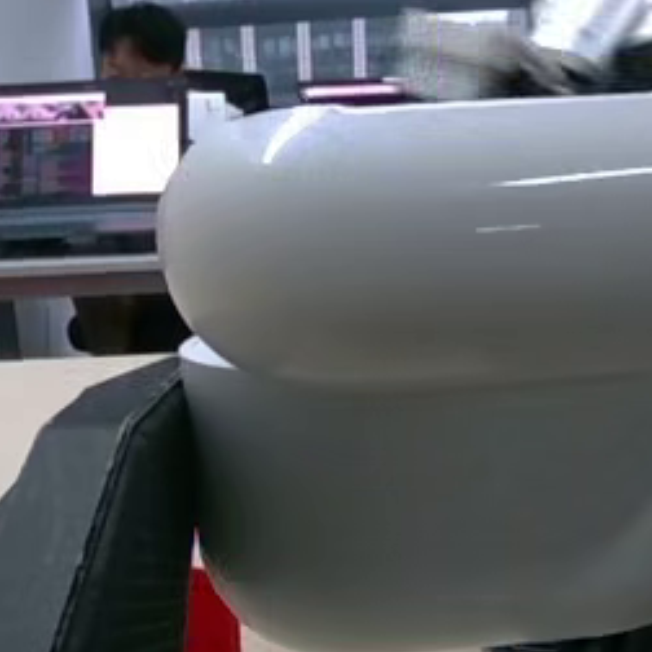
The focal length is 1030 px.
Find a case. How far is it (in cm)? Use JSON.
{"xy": [498, 239], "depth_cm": 7.6}
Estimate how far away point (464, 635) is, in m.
0.094
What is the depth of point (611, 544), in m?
0.091
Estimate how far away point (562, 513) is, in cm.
9.0
